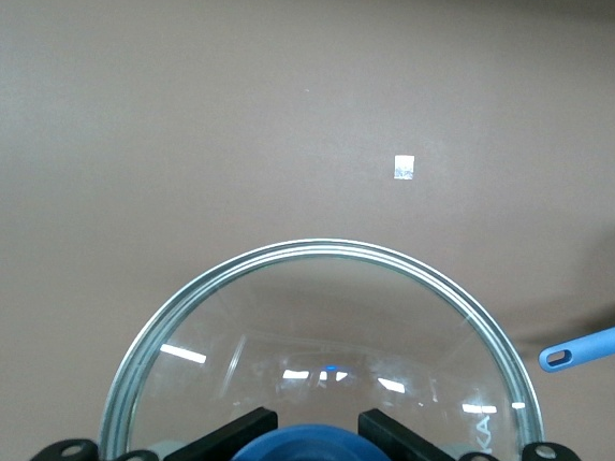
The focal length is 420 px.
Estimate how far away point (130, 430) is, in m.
0.17
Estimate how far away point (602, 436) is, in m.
0.57
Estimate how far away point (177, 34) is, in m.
0.53
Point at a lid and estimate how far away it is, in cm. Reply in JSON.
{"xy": [318, 331], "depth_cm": 48.6}
